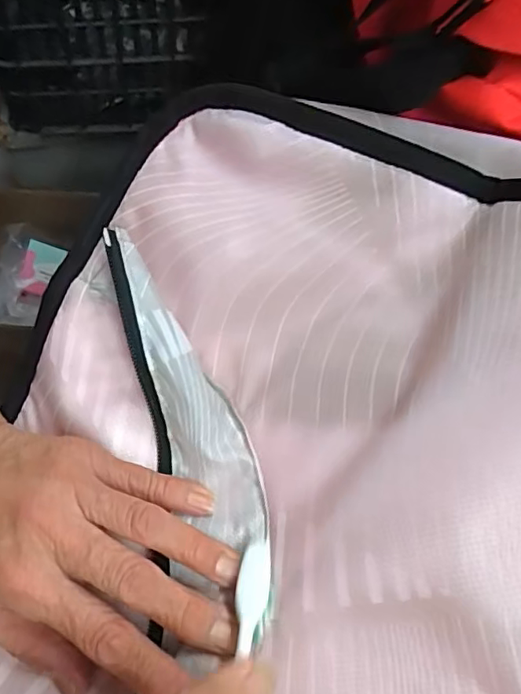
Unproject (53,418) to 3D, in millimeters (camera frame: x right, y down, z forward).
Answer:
(-109, 37, 281)

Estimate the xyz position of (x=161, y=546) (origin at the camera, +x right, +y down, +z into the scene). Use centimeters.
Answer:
(-4.2, 8.2, 23.0)

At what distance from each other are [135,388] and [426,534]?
14.2 cm

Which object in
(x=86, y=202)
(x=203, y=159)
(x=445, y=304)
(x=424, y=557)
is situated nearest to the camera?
(x=424, y=557)

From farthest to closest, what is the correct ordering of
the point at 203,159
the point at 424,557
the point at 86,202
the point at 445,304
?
the point at 86,202, the point at 203,159, the point at 445,304, the point at 424,557

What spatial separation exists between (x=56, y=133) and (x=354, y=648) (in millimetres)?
727

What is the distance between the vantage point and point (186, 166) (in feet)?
0.92

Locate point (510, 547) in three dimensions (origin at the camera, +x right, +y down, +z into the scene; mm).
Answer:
(80, 67, 208)

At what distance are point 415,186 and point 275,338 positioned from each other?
9.1 centimetres

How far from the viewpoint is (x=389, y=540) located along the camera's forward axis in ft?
0.73

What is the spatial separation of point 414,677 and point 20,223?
0.85m

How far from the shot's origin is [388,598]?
0.22 m

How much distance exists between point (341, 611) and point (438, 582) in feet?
0.12

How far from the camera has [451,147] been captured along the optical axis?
0.871ft

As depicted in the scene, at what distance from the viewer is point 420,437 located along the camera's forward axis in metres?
0.23

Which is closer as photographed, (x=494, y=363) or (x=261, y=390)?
(x=494, y=363)

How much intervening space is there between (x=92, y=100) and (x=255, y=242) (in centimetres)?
54.6

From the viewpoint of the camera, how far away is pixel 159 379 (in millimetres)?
264

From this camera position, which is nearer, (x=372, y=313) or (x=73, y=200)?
(x=372, y=313)

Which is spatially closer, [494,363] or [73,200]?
[494,363]

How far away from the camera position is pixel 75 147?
783mm

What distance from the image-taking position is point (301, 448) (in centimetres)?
25.3

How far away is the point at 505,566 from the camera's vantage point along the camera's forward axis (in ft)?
0.68
